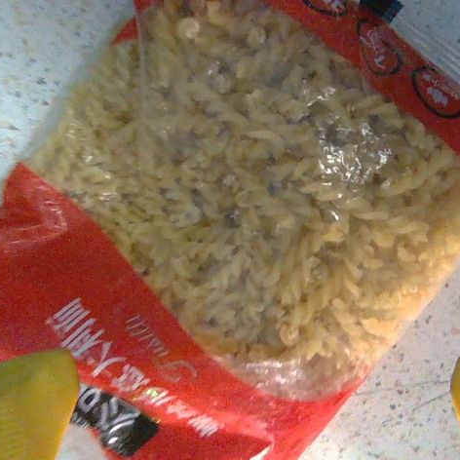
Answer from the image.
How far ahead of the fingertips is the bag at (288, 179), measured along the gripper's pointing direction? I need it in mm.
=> Looks like 47 millimetres.
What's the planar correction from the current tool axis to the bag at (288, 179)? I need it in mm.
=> It's 8 millimetres right and 34 millimetres up.
